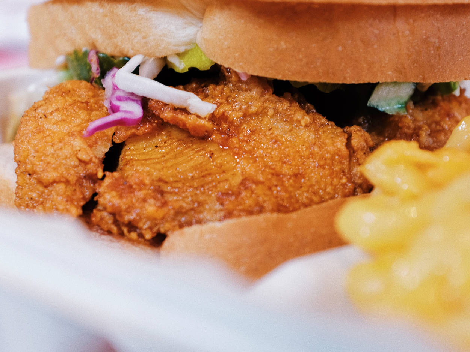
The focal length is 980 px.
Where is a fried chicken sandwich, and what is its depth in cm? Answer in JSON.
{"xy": [260, 67], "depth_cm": 22.5}
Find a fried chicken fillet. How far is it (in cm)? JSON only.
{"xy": [210, 155], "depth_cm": 22.6}
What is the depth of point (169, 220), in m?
0.214
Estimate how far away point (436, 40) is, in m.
0.233
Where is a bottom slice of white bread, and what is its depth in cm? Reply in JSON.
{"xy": [204, 238], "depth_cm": 20.6}
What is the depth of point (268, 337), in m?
0.142
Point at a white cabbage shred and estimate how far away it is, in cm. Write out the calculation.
Position in the image: (159, 88)
Edge pixels: (118, 69), (212, 112)
Apparent size = √((212 - 118)² + (112 - 69)²) = 103 px
True size ≈ 2.4 cm
Depth = focal length · true size / apparent size = 980 · 2.4 / 103 = 22.8 cm
